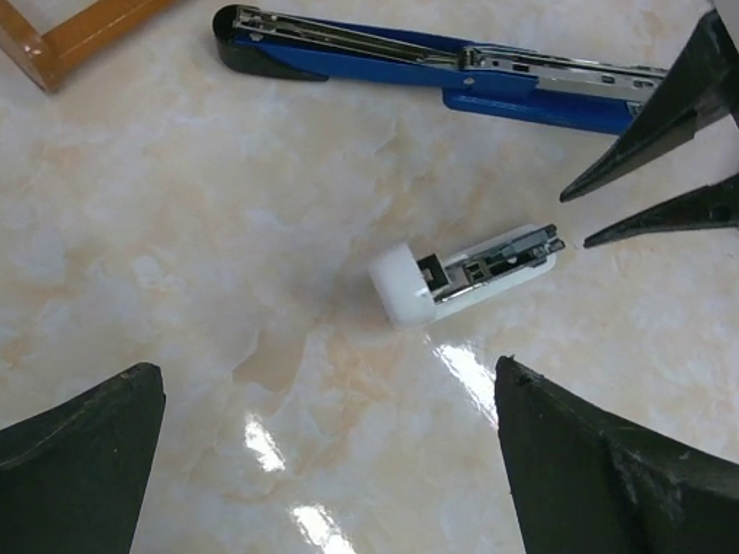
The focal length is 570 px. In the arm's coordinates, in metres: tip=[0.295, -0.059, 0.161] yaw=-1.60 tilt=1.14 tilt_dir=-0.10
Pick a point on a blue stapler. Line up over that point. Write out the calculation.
Blue stapler: at (493, 80)
Going straight down, the gripper lands at: (285, 414)
Error right in the picture: about 0.114 m
Error up in the picture: about 0.188 m
Picture right, in the arm's axes = (cos(yaw), sin(yaw)) = (cos(-1.60), sin(-1.60)) = (-0.029, -1.000)
Picture up, in the arm's axes = (-sin(yaw), cos(yaw)) = (1.000, -0.029)
Move = error right * picture right + error up * picture up = 0.114 * (-0.029, -1.000) + 0.188 * (1.000, -0.029) = (0.185, -0.119) m
New position = tip + move = (0.295, -0.059) + (0.185, -0.119) = (0.480, -0.178) m
Length of the move = sqrt(0.185^2 + (-0.119)^2) = 0.220 m
Lined up to begin with (within 0.02 m)? 0.220 >= 0.02, so no
